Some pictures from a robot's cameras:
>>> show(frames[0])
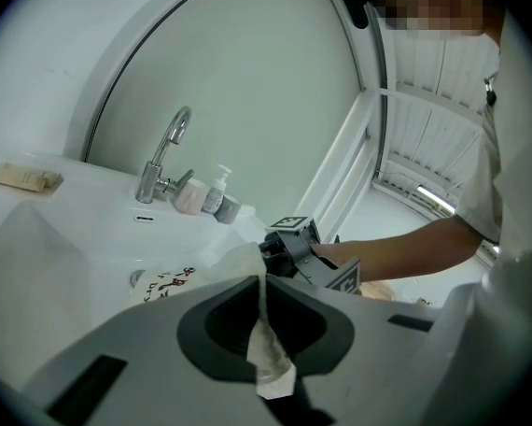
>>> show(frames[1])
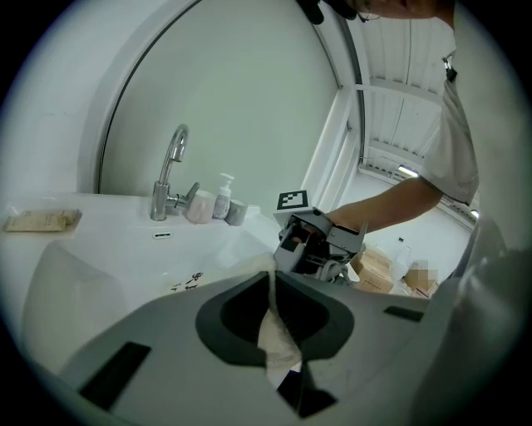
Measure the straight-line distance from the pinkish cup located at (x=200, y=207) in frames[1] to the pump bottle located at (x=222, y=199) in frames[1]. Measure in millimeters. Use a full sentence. The pinkish cup located at (x=200, y=207) in frames[1] and the pump bottle located at (x=222, y=199) in frames[1] sit about 94 mm from each other.
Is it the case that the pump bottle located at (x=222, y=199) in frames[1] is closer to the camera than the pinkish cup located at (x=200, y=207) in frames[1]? no
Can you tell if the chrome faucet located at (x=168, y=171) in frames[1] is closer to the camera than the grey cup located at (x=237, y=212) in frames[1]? yes
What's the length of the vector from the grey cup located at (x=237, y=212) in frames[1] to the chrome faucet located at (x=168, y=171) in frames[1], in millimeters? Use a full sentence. The grey cup located at (x=237, y=212) in frames[1] and the chrome faucet located at (x=168, y=171) in frames[1] are 279 mm apart.
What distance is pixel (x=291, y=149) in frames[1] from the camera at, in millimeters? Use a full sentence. Along the camera's viewing axis, pixel (x=291, y=149) in frames[1] is 992 mm out.
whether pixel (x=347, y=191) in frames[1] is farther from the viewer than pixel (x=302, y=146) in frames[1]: yes
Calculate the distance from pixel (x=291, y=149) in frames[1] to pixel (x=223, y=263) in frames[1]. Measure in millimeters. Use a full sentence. In the real scene, pixel (x=291, y=149) in frames[1] and pixel (x=223, y=263) in frames[1] are separated by 985 mm, point to point.
